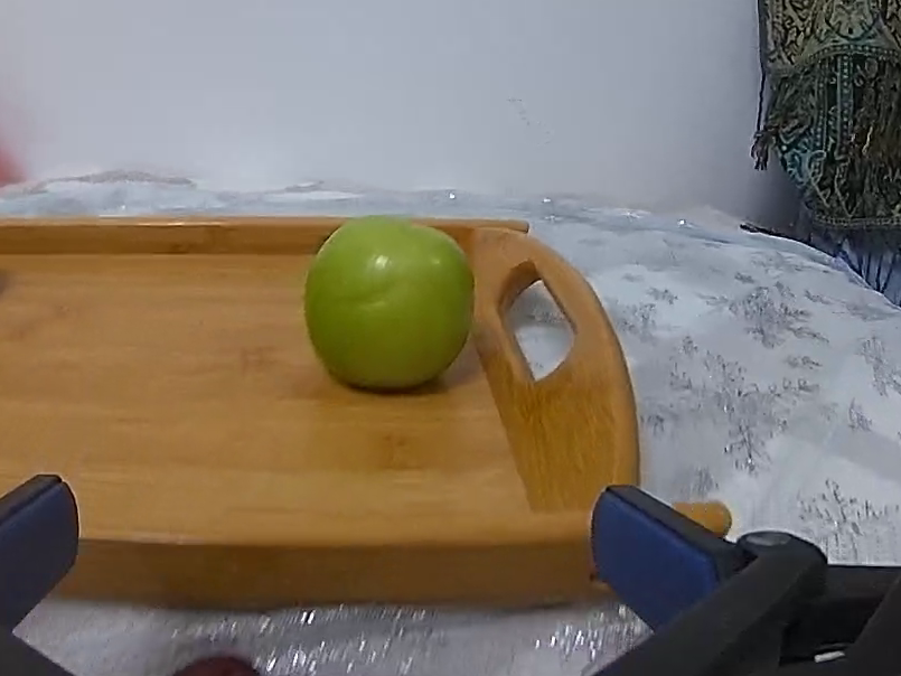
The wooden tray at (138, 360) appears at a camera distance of 30.6 cm.
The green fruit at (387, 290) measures 5.6 cm across.
